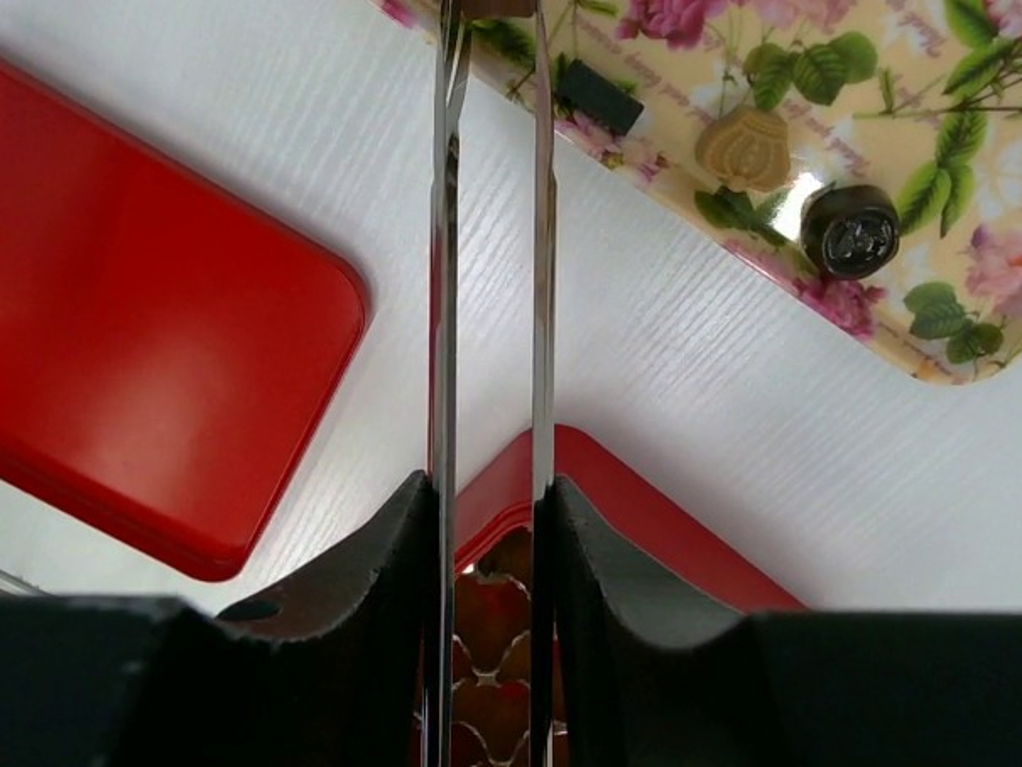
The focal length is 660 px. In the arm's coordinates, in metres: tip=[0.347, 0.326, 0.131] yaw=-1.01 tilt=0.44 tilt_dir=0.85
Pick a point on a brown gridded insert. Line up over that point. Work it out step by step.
Brown gridded insert: pixel (490, 735)
Where the gripper would land: (534, 324)
Offset right in the picture ≈ -0.012 m
Offset up in the picture ≈ -0.185 m
Picture right, in the arm's axes = (cos(yaw), sin(yaw)) = (cos(-1.01), sin(-1.01)) = (0.532, -0.847)
Picture up, in the arm's axes = (-sin(yaw), cos(yaw)) = (0.847, 0.532)
Move = offset right · picture right + offset up · picture up = -0.012 · (0.532, -0.847) + (-0.185) · (0.847, 0.532) = (-0.163, -0.088) m
Target = tip + move = (0.347, 0.326) + (-0.163, -0.088) = (0.184, 0.238) m
Length of the move = √((-0.163)² + (-0.088)²) = 0.185 m
Already lined up (within 0.02 m)? 0.185 ≥ 0.02, so no
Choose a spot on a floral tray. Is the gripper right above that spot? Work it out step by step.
Floral tray: pixel (902, 97)
Where the gripper would land: (534, 324)
Offset right in the picture ≈ 0.109 m
Offset up in the picture ≈ 0.079 m
Picture right, in the arm's axes = (cos(yaw), sin(yaw)) = (cos(-1.01), sin(-1.01)) = (0.532, -0.847)
Picture up, in the arm's axes = (-sin(yaw), cos(yaw)) = (0.847, 0.532)
Move = offset right · picture right + offset up · picture up = 0.109 · (0.532, -0.847) + 0.079 · (0.847, 0.532) = (0.125, -0.050) m
Target = tip + move = (0.347, 0.326) + (0.125, -0.050) = (0.472, 0.276) m
Length of the move = √(0.125² + (-0.050)²) = 0.135 m
Lined up (within 0.02 m)? 0.135 ≥ 0.02, so no
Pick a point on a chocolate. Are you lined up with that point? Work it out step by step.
Chocolate: pixel (742, 147)
Where the gripper would land: (534, 324)
Offset right in the picture ≈ 0.062 m
Offset up in the picture ≈ 0.065 m
Picture right, in the arm's axes = (cos(yaw), sin(yaw)) = (cos(-1.01), sin(-1.01)) = (0.532, -0.847)
Picture up, in the arm's axes = (-sin(yaw), cos(yaw)) = (0.847, 0.532)
Move = offset right · picture right + offset up · picture up = 0.062 · (0.532, -0.847) + 0.065 · (0.847, 0.532) = (0.088, -0.018) m
Target = tip + move = (0.347, 0.326) + (0.088, -0.018) = (0.435, 0.308) m
Length of the move = √(0.088² + (-0.018)²) = 0.090 m
Lined up (within 0.02 m)? 0.090 ≥ 0.02, so no
